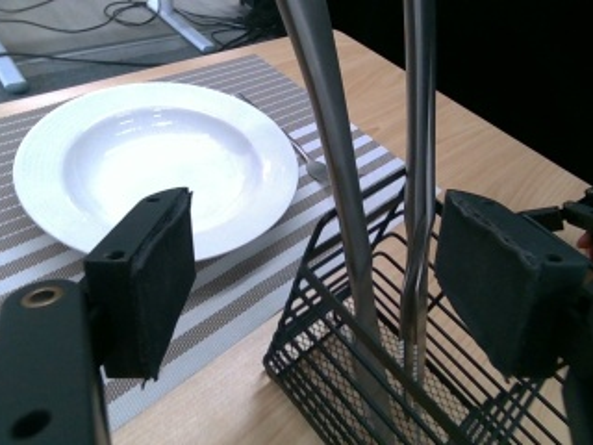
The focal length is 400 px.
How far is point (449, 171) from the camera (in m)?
0.43
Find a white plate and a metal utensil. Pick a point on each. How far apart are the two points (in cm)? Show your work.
White plate: pixel (139, 139), depth ≈ 35.8 cm
Metal utensil: pixel (315, 167), depth ≈ 38.8 cm
Difference across the image ≈ 16.0 cm
Depth difference = 38.8 - 35.8 = 3.0 cm
Total distance = sqrt(difference across the image^2 + depth difference^2) = sqrt(16.0^2 + 3.0^2) = 16.3 cm
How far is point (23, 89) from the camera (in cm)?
133.9
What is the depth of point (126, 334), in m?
0.07
